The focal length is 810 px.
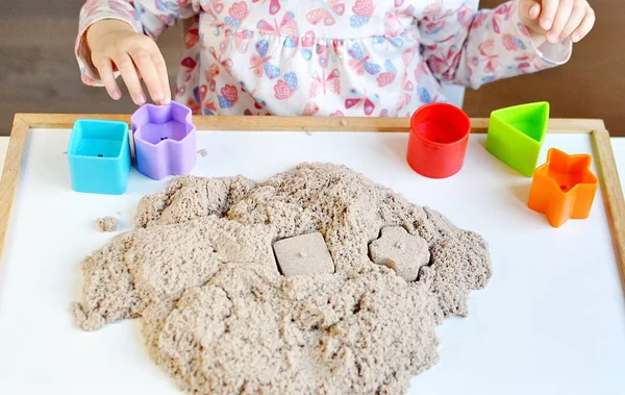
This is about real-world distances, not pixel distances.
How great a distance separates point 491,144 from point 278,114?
262mm

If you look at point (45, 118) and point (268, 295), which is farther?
point (45, 118)

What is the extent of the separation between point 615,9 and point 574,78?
0.45ft

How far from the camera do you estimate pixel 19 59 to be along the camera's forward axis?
163cm

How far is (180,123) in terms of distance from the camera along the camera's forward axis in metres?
0.83

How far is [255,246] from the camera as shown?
0.73 m

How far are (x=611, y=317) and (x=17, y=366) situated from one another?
20.2 inches

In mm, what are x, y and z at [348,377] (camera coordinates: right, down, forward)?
(29, 145, 650)

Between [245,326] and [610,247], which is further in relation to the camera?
[610,247]

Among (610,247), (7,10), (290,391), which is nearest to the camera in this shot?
(290,391)

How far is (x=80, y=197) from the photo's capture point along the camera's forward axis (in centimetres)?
79

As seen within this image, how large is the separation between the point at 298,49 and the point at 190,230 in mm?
298

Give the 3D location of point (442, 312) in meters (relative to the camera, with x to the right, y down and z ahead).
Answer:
(0.11, 0.10, 0.71)

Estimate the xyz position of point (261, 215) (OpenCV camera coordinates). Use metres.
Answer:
(-0.05, 0.02, 0.76)

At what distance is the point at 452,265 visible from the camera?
0.74 m

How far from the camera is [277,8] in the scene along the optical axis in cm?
90

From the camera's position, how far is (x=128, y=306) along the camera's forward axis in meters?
0.69

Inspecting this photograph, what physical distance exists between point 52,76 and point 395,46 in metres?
0.90

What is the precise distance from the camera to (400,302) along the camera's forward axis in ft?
2.26

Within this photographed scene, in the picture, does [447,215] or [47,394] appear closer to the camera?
[47,394]

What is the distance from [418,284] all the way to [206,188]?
0.22 m

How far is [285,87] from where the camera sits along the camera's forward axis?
0.95 meters

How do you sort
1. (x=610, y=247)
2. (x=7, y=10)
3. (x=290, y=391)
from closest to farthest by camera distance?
(x=290, y=391) < (x=610, y=247) < (x=7, y=10)
